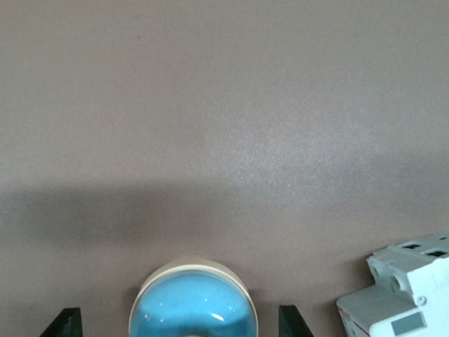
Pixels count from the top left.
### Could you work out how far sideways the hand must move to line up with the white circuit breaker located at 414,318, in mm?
Right: 100 millimeters

